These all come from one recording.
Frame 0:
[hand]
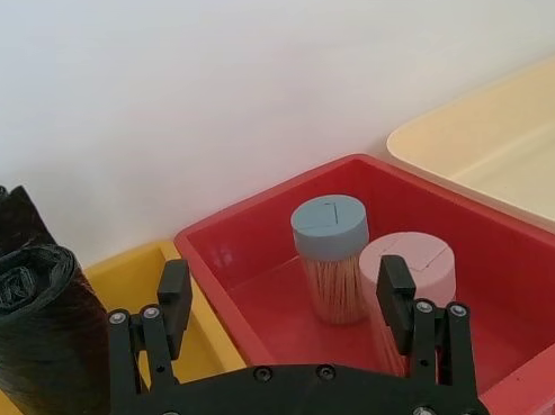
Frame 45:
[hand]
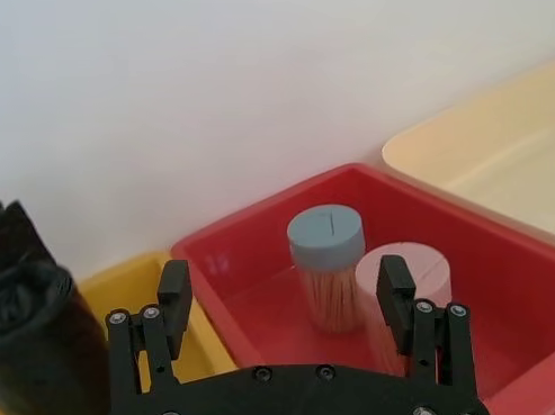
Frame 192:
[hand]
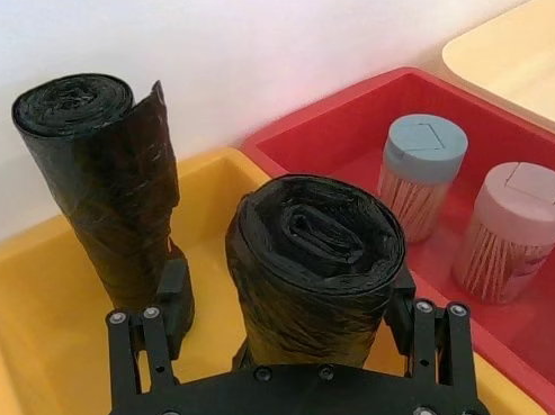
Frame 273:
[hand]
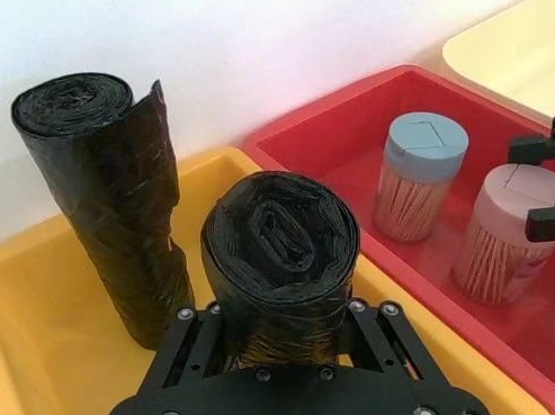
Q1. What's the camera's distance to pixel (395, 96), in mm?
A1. Somewhere near 372mm.

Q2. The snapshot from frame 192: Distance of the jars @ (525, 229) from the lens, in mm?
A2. It's about 238mm away.

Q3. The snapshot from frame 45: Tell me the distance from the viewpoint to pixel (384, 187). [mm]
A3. About 350mm.

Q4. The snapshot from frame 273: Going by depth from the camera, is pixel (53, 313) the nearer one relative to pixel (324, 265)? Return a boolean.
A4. false

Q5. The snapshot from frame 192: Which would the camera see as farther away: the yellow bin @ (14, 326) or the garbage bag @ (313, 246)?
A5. The yellow bin, by depth.

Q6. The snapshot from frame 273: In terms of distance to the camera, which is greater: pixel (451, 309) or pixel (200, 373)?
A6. Pixel (451, 309), by depth.

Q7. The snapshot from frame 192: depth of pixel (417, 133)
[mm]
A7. Maybe 284mm.

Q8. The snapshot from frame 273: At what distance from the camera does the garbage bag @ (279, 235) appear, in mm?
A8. Roughly 132mm.

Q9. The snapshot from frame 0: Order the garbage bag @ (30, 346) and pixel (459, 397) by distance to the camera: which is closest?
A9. Looks like pixel (459, 397).

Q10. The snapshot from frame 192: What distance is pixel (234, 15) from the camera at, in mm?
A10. Maybe 266mm.

